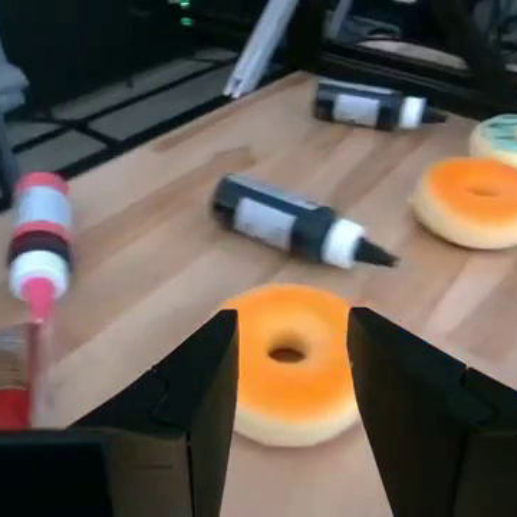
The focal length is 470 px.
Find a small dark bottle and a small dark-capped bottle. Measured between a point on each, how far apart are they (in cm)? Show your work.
Small dark bottle: pixel (266, 214), depth ≈ 28.1 cm
Small dark-capped bottle: pixel (358, 105), depth ≈ 41.2 cm
Difference across the image ≈ 13.6 cm
Depth difference = 41.2 − 28.1 = 13.1 cm
Straight-line distance = √(difference across the image² + depth difference²) = √(13.6² + 13.1²) = 18.9 cm
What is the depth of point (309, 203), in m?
0.281
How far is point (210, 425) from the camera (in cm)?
7.4
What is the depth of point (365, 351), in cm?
9.1
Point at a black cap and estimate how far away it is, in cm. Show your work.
Pixel: (371, 253)
Edges: (356, 248), (396, 260)
Size in pixels = √((396 − 356)² + (260 − 248)²) = 42 px
True size ≈ 2.3 cm
Distance = focal length × true size ÷ size in pixels = 470 × 2.3 ÷ 42 = 25.7 cm
